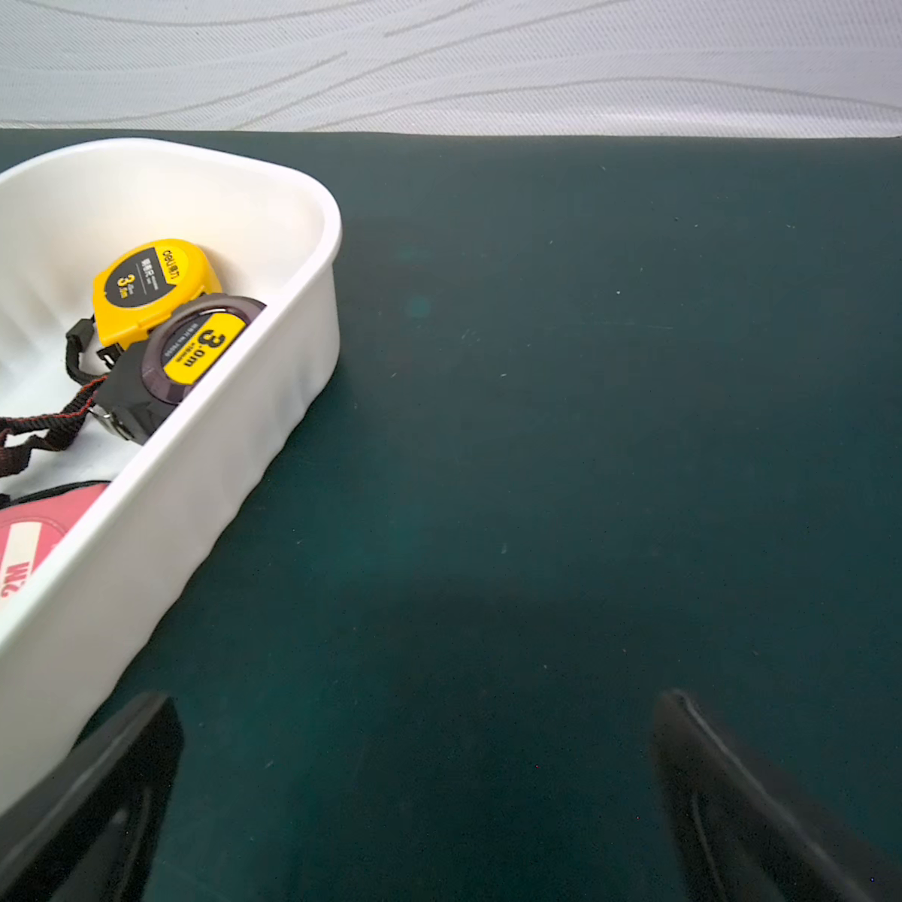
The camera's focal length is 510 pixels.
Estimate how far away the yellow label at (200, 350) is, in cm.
20.1
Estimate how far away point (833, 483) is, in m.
0.196
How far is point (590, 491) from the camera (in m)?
0.198
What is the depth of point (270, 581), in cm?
18.0
